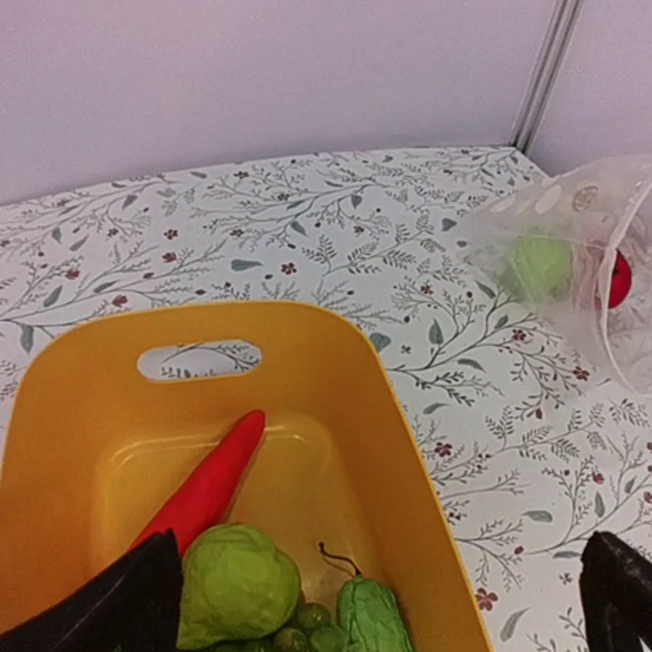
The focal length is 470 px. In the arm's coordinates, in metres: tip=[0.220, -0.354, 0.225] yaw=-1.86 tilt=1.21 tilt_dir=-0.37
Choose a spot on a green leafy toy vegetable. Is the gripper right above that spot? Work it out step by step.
Green leafy toy vegetable: at (241, 587)
Where the gripper would land: (318, 636)
Offset right in the picture ~ -0.042 m
Offset up in the picture ~ 0.019 m
Picture right, in the arm's axes = (cos(yaw), sin(yaw)) = (cos(-1.86), sin(-1.86)) = (-0.285, -0.958)
Picture up, in the arm's axes = (-sin(yaw), cos(yaw)) = (0.958, -0.285)
Move = offset right * picture right + offset up * picture up = -0.042 * (-0.285, -0.958) + 0.019 * (0.958, -0.285) = (0.030, 0.035) m
Target = tip + move = (0.220, -0.354) + (0.030, 0.035) = (0.250, -0.319) m
Length of the move = sqrt(0.030**2 + 0.035**2) = 0.046 m
Lined up (within 0.02 m)? 0.046 >= 0.02, so no
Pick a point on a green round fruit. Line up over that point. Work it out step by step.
Green round fruit: at (312, 615)
Where the gripper would land: (318, 636)
Offset right in the picture ~ -0.004 m
Offset up in the picture ~ 0.012 m
Picture right, in the arm's axes = (cos(yaw), sin(yaw)) = (cos(-1.86), sin(-1.86)) = (-0.285, -0.958)
Picture up, in the arm's axes = (-sin(yaw), cos(yaw)) = (0.958, -0.285)
Move = offset right * picture right + offset up * picture up = -0.004 * (-0.285, -0.958) + 0.012 * (0.958, -0.285) = (0.013, 0.000) m
Target = tip + move = (0.220, -0.354) + (0.013, 0.000) = (0.233, -0.354) m
Length of the move = sqrt(0.013**2 + 0.000**2) = 0.013 m
Lined up to begin with (within 0.02 m)? 0.013 < 0.02, so yes
